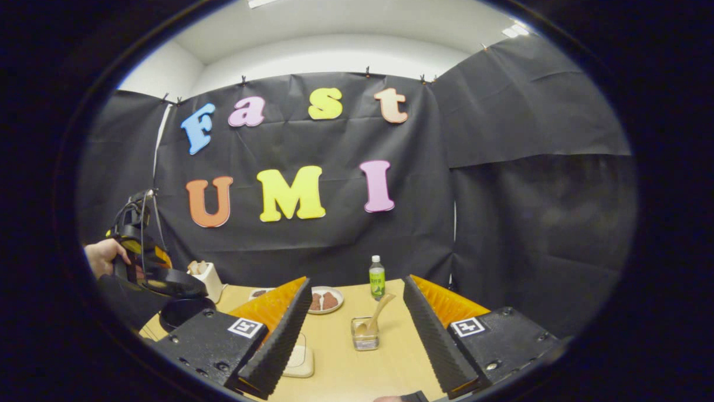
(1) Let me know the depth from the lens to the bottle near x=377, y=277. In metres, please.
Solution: 0.688 m
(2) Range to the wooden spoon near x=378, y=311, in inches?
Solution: 17.8 in
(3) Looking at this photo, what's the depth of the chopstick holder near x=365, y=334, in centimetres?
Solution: 38.9 cm
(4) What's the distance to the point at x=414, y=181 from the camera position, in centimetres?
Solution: 107.3 cm
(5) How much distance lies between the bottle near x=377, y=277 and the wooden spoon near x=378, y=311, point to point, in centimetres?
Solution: 23.7 cm
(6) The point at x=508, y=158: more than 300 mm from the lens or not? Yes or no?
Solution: yes
